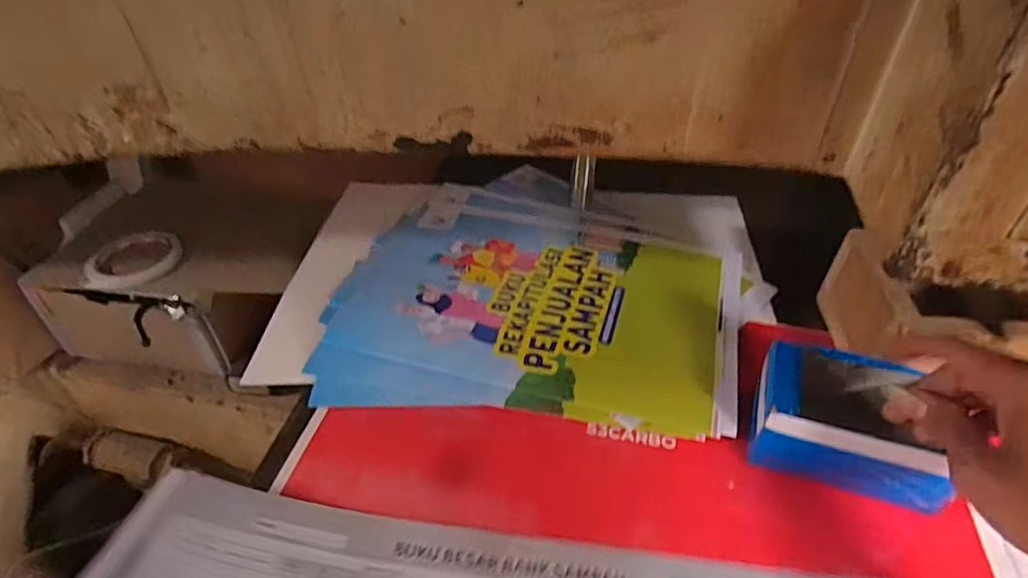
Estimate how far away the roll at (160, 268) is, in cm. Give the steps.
Edges: (83, 273), (183, 248)
Real size ≈ 12.2 cm
Apparent size = √((183 - 83)² + (273 - 248)²) = 103 px
Focal length ≈ 570 px
Distance = focal length × real size / apparent size = 570 × 12.2 / 103 = 67.5 cm
